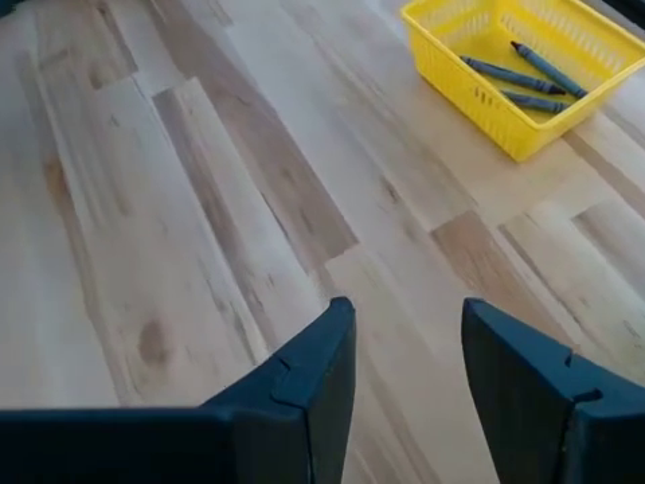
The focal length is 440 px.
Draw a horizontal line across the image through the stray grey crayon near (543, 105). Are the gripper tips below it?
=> Yes
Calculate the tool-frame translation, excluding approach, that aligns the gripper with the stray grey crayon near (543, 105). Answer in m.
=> Right 0.123 m, then up 0.036 m
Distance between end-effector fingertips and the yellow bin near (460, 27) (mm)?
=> 337 mm
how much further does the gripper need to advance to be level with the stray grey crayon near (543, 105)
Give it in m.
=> 0.265 m
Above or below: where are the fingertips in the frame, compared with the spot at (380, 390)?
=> Above
